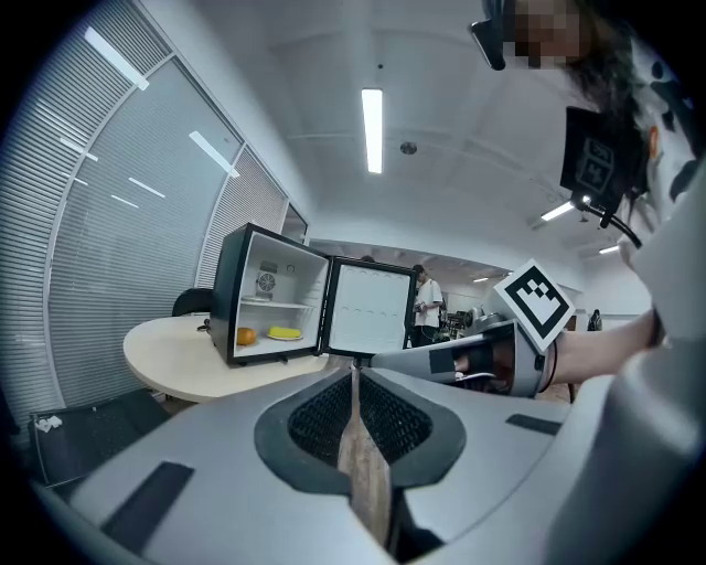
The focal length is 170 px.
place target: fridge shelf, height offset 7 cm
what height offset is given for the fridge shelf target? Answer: 7 cm
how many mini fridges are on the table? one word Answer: one
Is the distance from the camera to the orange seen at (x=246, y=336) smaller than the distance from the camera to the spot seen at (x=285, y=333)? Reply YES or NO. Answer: YES.
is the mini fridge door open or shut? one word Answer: open
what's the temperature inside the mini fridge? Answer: can't tell from the photo
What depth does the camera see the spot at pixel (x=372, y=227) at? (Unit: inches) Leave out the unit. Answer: 118.3
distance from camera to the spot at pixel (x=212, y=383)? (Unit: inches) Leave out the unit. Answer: 13.1
